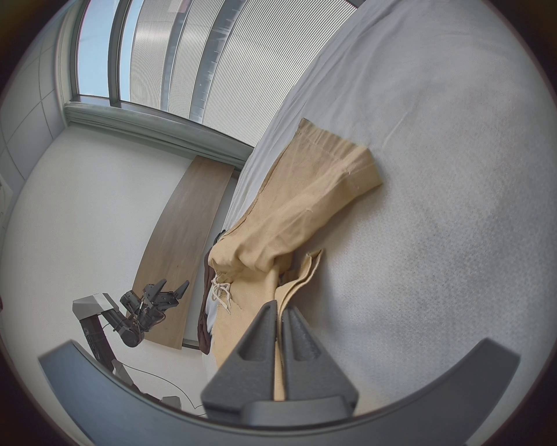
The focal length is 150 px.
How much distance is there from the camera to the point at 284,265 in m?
0.139

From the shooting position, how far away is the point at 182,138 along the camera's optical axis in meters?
1.045

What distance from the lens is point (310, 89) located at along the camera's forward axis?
308 millimetres

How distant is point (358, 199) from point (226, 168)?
142.3 cm

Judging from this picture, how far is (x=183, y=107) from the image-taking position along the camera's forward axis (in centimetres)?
94.5

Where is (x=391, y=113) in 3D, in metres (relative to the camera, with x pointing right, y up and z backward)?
(0.088, 0.085, -0.083)

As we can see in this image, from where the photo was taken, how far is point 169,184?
1090 mm

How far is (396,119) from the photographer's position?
7.8cm

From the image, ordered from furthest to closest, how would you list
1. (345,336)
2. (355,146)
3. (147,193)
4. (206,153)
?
(206,153), (147,193), (355,146), (345,336)

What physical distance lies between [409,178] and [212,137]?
1.378m

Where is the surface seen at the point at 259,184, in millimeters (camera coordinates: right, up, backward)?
(-52, 111, -424)

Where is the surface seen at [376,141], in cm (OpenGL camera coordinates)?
(7.6, 6.3, -9.4)

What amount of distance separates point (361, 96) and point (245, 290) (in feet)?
1.021

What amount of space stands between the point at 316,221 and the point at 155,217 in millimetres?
1266

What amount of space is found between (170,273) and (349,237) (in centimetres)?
107.0

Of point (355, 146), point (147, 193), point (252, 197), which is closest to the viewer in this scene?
point (355, 146)

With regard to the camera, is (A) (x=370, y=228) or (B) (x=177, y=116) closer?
(A) (x=370, y=228)

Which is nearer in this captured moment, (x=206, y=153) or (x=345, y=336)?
(x=345, y=336)

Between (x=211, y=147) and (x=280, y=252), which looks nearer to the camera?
(x=280, y=252)

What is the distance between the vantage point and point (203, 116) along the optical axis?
40.04 inches

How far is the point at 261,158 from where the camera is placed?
0.551 metres

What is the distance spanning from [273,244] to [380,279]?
8.3 cm

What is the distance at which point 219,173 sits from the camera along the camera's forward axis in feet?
4.156
